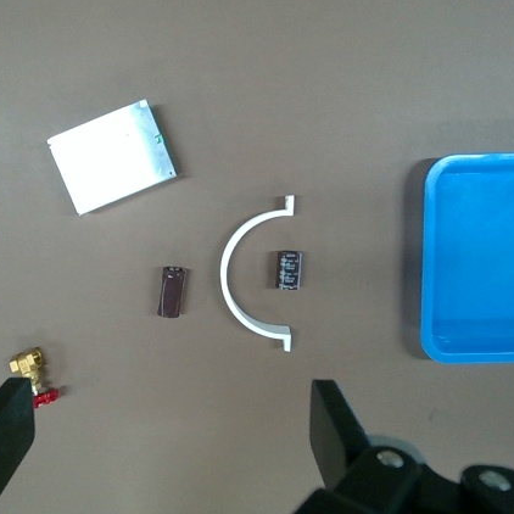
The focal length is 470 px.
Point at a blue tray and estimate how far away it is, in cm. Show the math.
Pixel: (504, 249)
Endpoints: (504, 154), (504, 361)
Apparent span = 361 − 154 = 207 px
Physical span ≈ 26.2 cm
Depth = focal length × physical span / apparent span = 470 × 26.2 / 207 = 59.5 cm
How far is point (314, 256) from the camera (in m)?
0.615
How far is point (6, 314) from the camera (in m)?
0.633
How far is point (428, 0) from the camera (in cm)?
57.5
